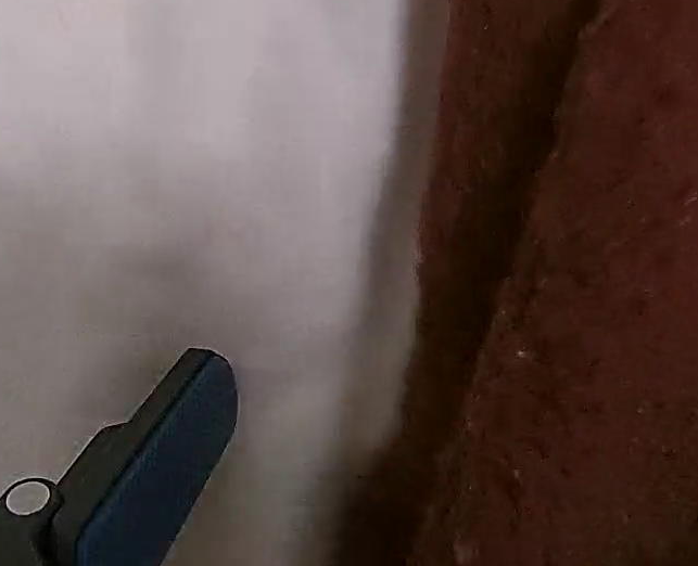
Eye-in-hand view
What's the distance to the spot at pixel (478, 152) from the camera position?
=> It's roughly 11.5 cm from the lens.
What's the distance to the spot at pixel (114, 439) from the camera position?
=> It's roughly 9.7 cm from the lens.
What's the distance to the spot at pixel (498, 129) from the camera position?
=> It's roughly 11.5 cm from the lens.
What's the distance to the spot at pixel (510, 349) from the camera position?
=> It's roughly 10.9 cm from the lens.
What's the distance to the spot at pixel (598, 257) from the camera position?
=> It's roughly 10.8 cm from the lens.
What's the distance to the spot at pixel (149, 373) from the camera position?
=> It's roughly 12.3 cm from the lens.
